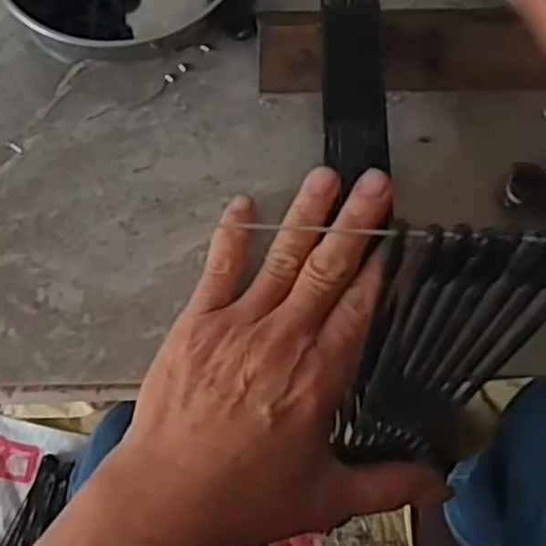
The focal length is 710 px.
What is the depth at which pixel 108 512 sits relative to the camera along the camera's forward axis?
10.86 inches

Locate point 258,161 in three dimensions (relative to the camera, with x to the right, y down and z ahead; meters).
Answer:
(-0.008, -0.057, 0.359)

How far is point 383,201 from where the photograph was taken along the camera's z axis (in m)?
0.327

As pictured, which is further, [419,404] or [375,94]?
[419,404]

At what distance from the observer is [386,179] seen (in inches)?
12.90

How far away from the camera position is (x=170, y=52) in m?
0.368

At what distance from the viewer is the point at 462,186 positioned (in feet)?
1.212

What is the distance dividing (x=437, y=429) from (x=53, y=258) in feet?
2.524

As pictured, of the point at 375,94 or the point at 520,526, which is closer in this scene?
the point at 375,94

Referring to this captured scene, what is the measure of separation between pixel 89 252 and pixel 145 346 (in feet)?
0.174

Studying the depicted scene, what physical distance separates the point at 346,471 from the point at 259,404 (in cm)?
4.9

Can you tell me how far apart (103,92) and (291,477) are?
0.210m

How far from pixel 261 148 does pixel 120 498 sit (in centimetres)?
17.8

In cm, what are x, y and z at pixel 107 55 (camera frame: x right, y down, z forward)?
(-8.7, -11.5, 36.0)

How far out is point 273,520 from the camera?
11.50 inches

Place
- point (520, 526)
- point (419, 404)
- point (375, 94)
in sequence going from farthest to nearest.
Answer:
point (419, 404)
point (520, 526)
point (375, 94)

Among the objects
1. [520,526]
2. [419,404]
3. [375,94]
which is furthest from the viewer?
[419,404]

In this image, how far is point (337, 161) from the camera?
0.338 meters

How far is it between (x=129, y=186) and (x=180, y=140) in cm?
3.6

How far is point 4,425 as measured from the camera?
1049mm

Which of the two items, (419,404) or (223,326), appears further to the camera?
(419,404)

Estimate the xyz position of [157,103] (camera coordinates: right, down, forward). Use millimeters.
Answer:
(-60, -89, 360)

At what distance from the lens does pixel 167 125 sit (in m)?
0.358
